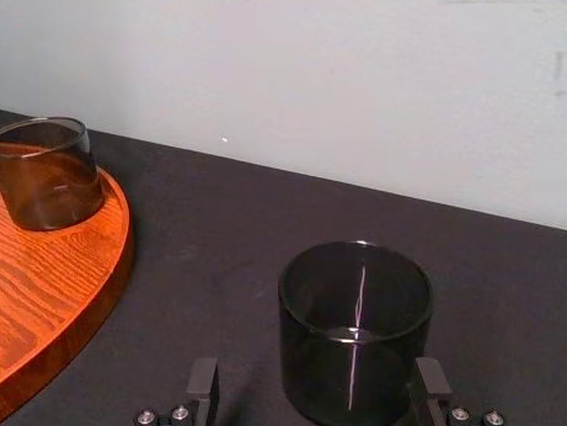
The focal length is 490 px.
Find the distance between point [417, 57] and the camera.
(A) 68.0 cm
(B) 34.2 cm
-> (B) 34.2 cm
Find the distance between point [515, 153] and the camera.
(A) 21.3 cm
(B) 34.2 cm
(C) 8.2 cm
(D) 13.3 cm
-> (B) 34.2 cm
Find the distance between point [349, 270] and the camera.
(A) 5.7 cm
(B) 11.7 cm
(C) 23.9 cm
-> (C) 23.9 cm
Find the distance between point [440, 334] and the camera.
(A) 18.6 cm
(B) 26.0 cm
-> (B) 26.0 cm
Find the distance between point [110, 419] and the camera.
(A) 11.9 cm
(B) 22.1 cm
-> (B) 22.1 cm
